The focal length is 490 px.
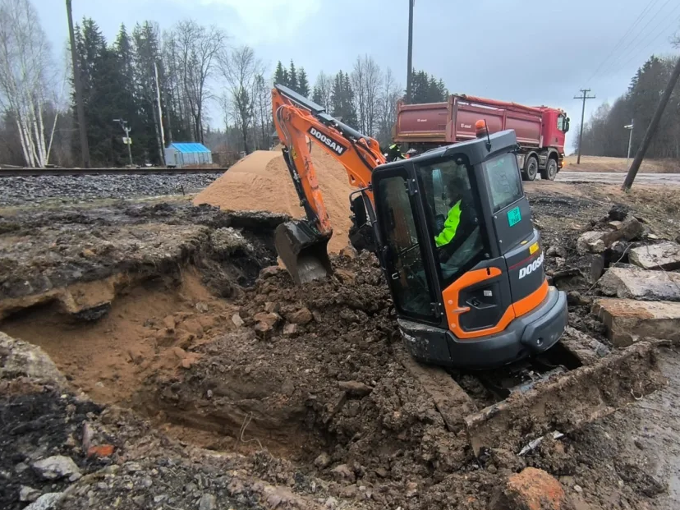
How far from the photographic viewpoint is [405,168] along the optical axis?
141 inches

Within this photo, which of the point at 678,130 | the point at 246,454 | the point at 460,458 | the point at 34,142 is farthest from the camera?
the point at 678,130

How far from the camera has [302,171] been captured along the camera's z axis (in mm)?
5951

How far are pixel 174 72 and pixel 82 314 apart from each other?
171 ft

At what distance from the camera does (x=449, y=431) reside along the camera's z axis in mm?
3431

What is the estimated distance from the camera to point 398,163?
362cm

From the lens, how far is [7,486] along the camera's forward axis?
2836mm

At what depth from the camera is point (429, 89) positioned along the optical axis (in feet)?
219

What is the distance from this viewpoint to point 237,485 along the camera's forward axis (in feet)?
9.68

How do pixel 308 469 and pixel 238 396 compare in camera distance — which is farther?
pixel 238 396

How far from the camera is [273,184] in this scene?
10435mm

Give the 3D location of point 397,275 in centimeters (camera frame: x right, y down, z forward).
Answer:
(49, 17, 414)

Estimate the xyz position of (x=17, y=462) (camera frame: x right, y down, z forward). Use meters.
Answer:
(-1.85, 1.21, 3.05)

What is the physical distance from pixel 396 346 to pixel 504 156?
207cm

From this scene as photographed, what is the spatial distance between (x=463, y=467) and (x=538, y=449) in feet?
1.88

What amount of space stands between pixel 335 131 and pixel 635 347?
11.4 feet

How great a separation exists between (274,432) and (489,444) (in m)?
1.95

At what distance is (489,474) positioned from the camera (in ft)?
9.68

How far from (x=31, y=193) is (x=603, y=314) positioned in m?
11.4

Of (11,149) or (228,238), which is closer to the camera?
(228,238)

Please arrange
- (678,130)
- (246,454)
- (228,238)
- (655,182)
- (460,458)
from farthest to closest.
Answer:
(678,130)
(655,182)
(228,238)
(246,454)
(460,458)

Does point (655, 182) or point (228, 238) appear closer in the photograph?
point (228, 238)

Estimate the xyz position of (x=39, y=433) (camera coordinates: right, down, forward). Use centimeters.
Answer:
(-189, 114, 334)
